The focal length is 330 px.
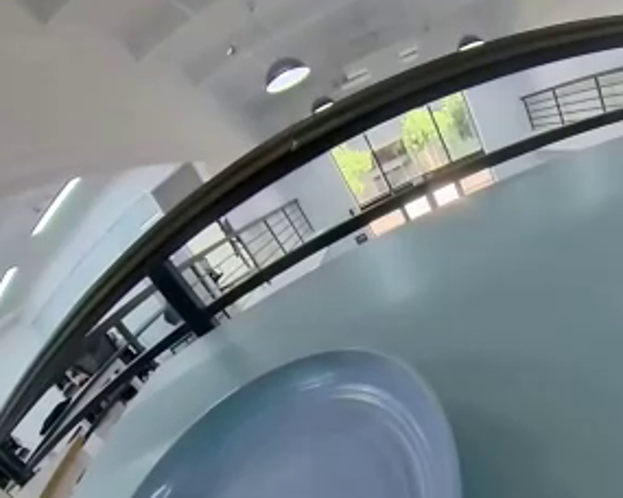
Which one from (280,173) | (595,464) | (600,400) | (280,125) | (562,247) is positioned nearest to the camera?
(595,464)

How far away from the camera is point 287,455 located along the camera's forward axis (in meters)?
0.186

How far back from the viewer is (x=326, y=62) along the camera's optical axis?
5.783m

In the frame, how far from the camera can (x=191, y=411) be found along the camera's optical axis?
0.420 meters

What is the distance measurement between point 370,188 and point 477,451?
680.5cm

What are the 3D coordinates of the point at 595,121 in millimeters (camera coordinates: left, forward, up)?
(-628, 620, 369)

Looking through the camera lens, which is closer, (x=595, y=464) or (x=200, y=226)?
(x=595, y=464)

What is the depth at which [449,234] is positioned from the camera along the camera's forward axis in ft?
1.456

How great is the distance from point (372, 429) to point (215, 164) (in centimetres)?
574.9

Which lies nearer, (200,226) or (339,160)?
(200,226)

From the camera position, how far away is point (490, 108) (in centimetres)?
620.0

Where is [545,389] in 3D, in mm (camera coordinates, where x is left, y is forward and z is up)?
(-116, 128, -68)

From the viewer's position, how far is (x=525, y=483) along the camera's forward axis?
9.2 centimetres

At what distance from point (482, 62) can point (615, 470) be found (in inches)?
30.67

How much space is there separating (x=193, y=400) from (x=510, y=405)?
1.432 feet

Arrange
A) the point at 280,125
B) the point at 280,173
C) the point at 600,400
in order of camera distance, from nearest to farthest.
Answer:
the point at 600,400 → the point at 280,173 → the point at 280,125

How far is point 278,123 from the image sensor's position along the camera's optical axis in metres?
6.703

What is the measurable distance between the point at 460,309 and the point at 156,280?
814 millimetres

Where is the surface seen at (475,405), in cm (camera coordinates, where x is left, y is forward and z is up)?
(-8.6, 15.1, -8.4)

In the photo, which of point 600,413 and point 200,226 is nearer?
point 600,413

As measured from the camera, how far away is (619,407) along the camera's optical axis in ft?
0.297

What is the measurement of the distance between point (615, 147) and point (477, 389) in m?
0.621

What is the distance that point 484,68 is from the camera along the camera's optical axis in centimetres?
64.0
